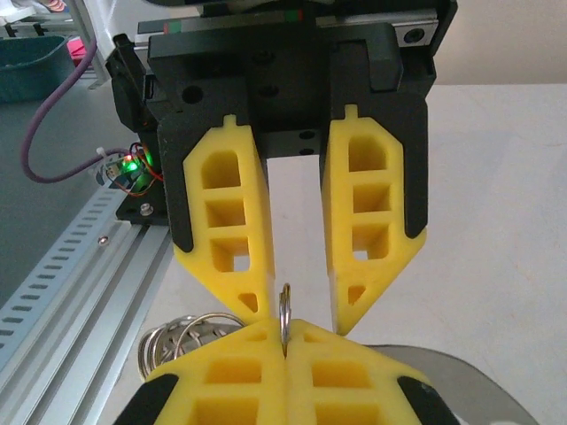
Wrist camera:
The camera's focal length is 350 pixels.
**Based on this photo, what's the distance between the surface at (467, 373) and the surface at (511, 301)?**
Approx. 75 mm.

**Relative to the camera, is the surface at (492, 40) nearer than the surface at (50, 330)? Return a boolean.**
False

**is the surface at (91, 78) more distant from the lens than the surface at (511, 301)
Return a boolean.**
True

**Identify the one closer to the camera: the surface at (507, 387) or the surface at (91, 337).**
The surface at (507, 387).

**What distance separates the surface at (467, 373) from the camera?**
Approx. 227 mm.

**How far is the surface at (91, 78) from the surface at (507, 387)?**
Approx. 785 mm.

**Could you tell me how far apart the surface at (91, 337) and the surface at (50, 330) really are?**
Approx. 36 mm.

